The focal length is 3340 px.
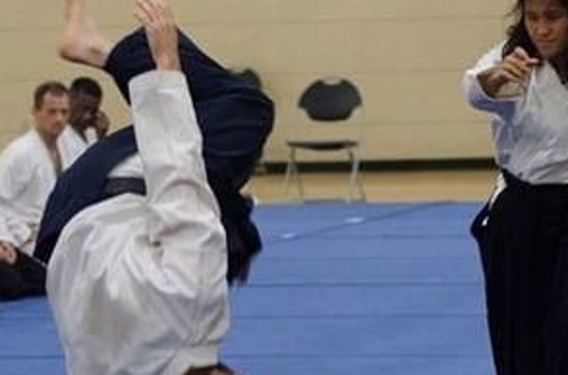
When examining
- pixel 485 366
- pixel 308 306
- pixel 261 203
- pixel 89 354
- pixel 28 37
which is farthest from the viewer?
pixel 28 37

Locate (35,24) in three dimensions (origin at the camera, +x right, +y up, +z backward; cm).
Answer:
(-232, 153, -3131)

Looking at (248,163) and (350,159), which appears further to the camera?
(350,159)

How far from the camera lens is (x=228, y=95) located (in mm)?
8156

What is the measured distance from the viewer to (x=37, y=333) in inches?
584

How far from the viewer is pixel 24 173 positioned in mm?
18133

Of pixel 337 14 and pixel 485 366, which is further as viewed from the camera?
pixel 337 14

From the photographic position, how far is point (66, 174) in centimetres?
804

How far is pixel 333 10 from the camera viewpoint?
3038 cm

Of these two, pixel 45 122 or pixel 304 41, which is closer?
pixel 45 122

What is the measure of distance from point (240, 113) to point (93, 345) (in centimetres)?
86

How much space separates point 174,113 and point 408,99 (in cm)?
2294

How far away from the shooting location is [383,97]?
99.9ft

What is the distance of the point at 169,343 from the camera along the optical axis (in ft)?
24.0

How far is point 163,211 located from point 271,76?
23.1 meters

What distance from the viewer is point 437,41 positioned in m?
30.2

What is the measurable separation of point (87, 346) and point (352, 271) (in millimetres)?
10706

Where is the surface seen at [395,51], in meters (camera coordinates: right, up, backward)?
(1.01, 1.23, -30.33)

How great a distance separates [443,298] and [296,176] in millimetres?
12622

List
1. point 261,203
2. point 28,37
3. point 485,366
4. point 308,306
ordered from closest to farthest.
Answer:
point 485,366, point 308,306, point 261,203, point 28,37

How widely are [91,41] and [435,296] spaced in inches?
324

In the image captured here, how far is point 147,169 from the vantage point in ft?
24.6

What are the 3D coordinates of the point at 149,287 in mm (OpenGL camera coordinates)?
(-295, -219, -7351)
